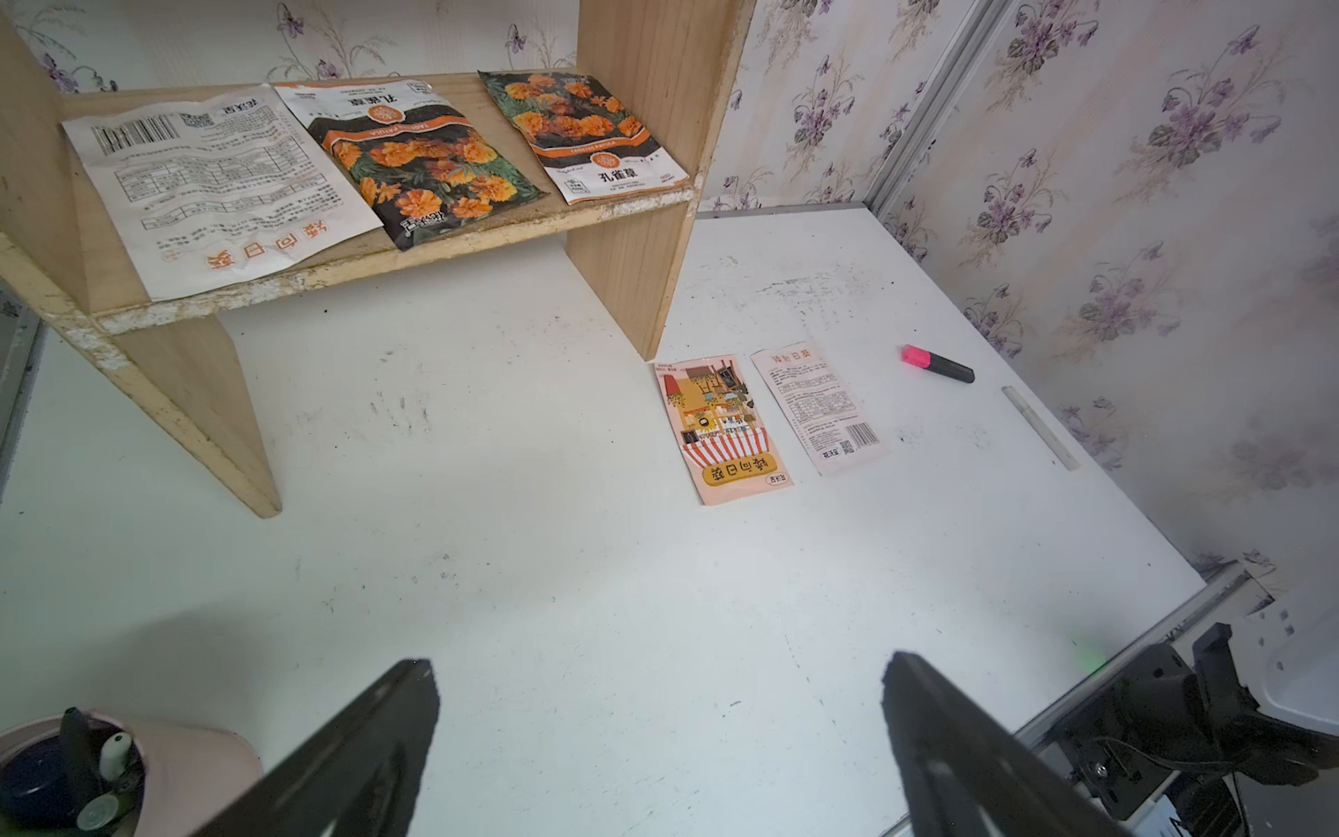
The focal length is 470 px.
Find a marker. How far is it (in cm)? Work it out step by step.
Location: (936, 365)
Edges: (900, 351), (975, 377)
Span in the image = √((975 - 900)² + (377 - 351)²) = 79 px
Actual span ≈ 11.0 cm
Distance = focal length × actual span / span in the image = 470 × 11.0 / 79 = 65.4 cm
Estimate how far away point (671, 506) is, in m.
0.469
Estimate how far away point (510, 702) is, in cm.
35.4
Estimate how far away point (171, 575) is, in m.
0.348
